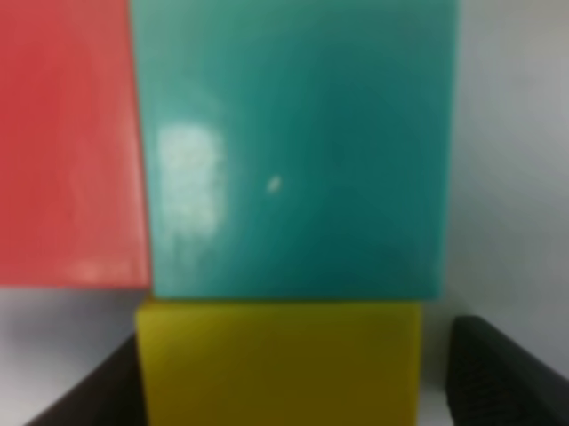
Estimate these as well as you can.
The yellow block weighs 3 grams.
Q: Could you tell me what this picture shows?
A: It is a blurry close-up of a red, a teal and a yellow block touching one another over a greyish surface, with dark gripper fingers at the bottom edge.
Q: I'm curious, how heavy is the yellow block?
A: 3 grams
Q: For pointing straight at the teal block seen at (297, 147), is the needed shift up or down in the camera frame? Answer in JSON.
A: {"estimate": "up"}
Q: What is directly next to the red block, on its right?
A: The teal block is right next to the red one.
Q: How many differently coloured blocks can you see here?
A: There are three coloured blocks.
